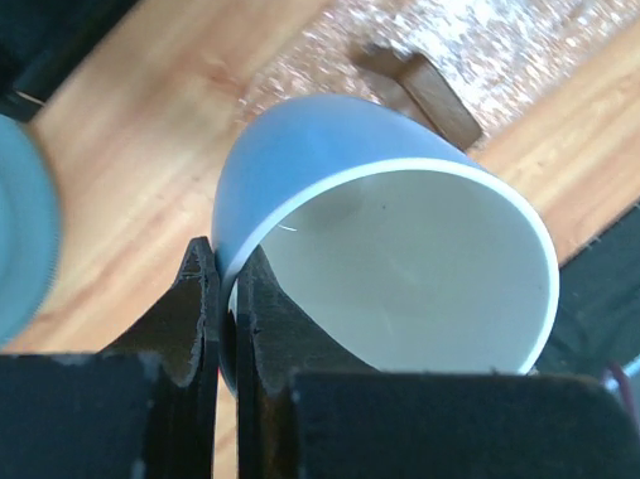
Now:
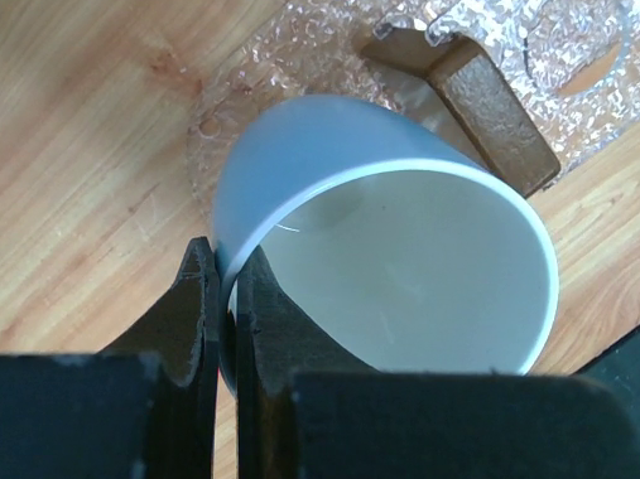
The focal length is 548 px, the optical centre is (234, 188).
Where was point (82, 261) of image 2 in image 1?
[160, 217]
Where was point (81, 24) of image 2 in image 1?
[163, 50]
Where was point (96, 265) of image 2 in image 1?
[170, 220]
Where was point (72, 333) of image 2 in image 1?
[152, 273]
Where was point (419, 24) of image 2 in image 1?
[394, 43]
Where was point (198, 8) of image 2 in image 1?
[243, 36]
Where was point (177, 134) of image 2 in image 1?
[228, 123]
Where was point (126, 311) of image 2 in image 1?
hidden
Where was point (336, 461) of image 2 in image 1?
on the gripper
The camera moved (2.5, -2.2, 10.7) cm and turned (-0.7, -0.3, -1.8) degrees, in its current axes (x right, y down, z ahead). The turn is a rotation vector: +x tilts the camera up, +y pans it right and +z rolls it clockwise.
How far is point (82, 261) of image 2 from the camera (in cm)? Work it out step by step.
Same point in image 1: (160, 217)
Lens distortion: small
With the camera's turn undone = (160, 217) rotated by (0.7, 0.3, 1.8) degrees = (162, 208)
Parallax in x = 162 - 82 = 80 px
Pixels from centre = 162 - 234 = -72 px
Depth = (focal length * move right - pixels from centre * move ahead) / parallax = (548 * 2.5 - (-72) * 10.7) / 80 = (1370 - (-770.4)) / 80 = 2140.4 / 80 = 26.8 cm
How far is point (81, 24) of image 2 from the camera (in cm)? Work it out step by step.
Same point in image 1: (163, 50)
Lens distortion: small
With the camera's turn undone = (163, 50) rotated by (0.7, 0.3, 1.8) degrees = (170, 41)
Parallax in x = 170 - 81 = 89 px
Pixels from centre = 170 - 234 = -64 px
Depth = (focal length * move right - pixels from centre * move ahead) / parallax = (548 * 2.5 - (-64) * 10.7) / 89 = (1370 - (-684.8)) / 89 = 2054.8 / 89 = 23.1 cm
